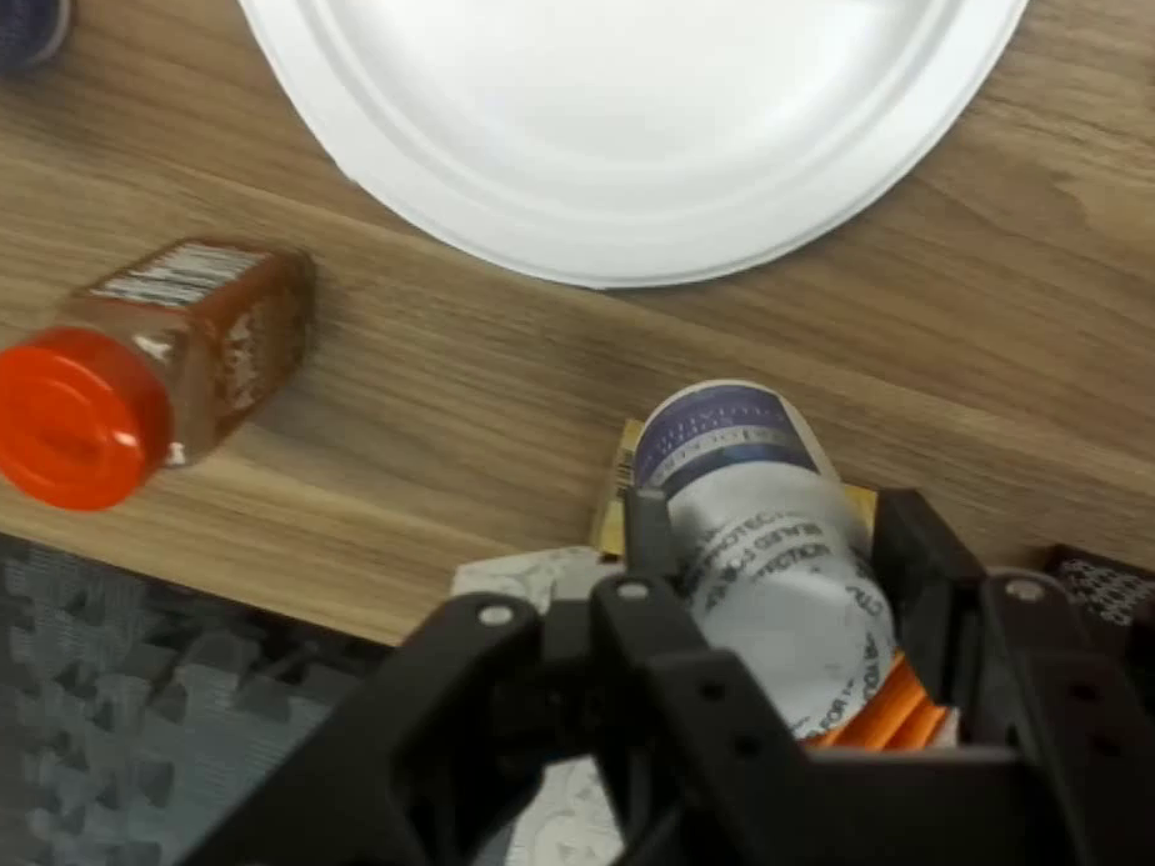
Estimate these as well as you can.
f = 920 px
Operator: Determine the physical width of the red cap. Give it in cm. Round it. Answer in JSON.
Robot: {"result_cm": 4}
